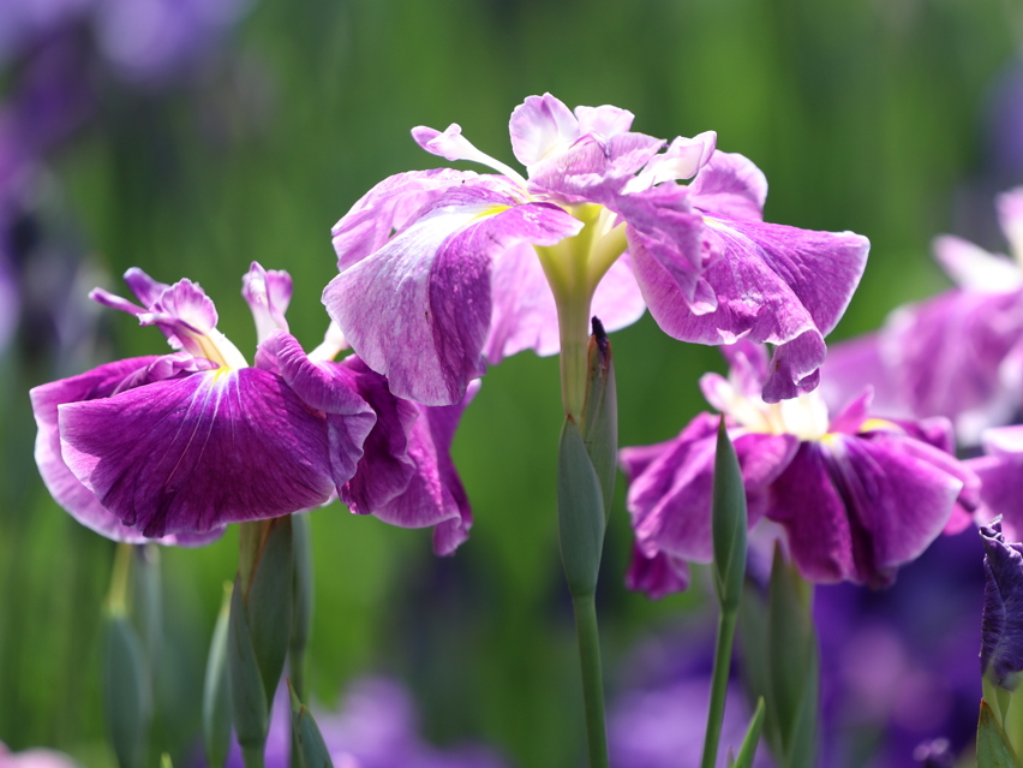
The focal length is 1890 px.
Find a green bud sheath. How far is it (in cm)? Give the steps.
Location: (728, 523)
Edges: (723, 417), (730, 609)
Apparent size = √((730 - 723)² + (609 - 417)²) = 192 px
Actual size ≈ 5.3 cm
Distance = focal length × actual size / apparent size = 1890 × 5.3 / 192 = 52.2 cm
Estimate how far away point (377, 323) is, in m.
0.49
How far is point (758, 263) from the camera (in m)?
0.51
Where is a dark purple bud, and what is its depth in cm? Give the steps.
Location: (1009, 608)
Edges: (1000, 519), (1011, 689)
Apparent size = √((1011 - 1000)² + (689 - 519)²) = 170 px
Actual size ≈ 4.5 cm
Distance = focal length × actual size / apparent size = 1890 × 4.5 / 170 = 50.0 cm
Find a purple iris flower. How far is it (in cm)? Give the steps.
Location: (579, 254)
Edges: (340, 257), (867, 250)
Apparent size = √((867 - 340)² + (257 - 250)²) = 527 px
Actual size ≈ 14.3 cm
Distance = focal length × actual size / apparent size = 1890 × 14.3 / 527 = 51.3 cm
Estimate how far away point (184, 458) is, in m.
0.49
